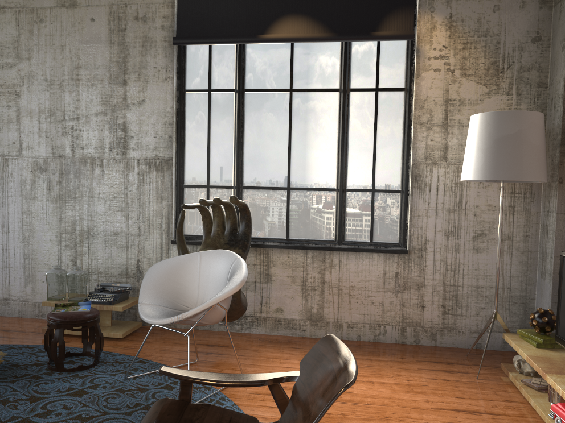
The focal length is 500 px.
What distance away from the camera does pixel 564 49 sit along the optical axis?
455 cm

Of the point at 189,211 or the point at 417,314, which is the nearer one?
the point at 417,314

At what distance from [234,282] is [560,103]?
11.0 feet

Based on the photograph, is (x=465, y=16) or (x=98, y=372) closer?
(x=98, y=372)

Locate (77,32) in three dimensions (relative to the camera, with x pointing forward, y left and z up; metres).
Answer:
(5.58, 2.25, 1.97)

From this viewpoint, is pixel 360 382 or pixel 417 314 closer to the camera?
pixel 360 382

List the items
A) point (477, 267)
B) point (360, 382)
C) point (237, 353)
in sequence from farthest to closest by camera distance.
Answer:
point (477, 267) → point (237, 353) → point (360, 382)

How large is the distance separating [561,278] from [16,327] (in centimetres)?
527

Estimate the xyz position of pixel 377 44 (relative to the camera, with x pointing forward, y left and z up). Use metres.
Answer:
(5.20, -0.97, 1.70)

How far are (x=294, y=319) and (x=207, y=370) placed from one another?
134cm

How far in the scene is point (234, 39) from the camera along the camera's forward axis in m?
5.19

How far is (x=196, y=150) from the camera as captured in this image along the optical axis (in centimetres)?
554

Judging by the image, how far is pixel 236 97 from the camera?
5.44 meters

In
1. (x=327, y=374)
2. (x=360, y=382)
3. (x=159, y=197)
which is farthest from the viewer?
(x=159, y=197)

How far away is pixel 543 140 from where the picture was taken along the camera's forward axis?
419 centimetres

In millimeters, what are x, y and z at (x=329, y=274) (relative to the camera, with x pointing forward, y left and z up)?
(5264, -491, -664)

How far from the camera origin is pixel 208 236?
5.02 m

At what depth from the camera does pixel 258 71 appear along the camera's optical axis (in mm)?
5406

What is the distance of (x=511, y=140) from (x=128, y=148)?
12.5ft

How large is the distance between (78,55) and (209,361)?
11.9ft

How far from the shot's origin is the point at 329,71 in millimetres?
5295

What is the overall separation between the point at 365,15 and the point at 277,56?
974 millimetres

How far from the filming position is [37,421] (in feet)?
10.6
